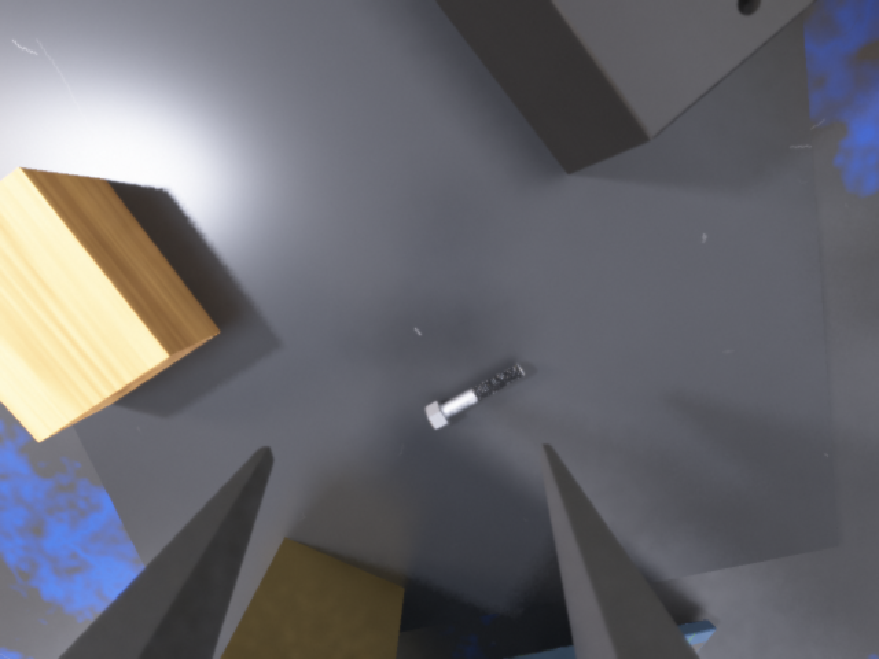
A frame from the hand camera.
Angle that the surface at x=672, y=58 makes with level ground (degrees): 0
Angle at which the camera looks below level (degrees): 76
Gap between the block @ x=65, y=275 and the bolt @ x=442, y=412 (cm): 8.4
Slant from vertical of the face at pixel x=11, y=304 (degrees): 90
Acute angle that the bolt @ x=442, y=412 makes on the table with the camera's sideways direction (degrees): 31
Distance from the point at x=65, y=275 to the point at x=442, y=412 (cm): 12.9
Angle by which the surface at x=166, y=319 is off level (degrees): 90
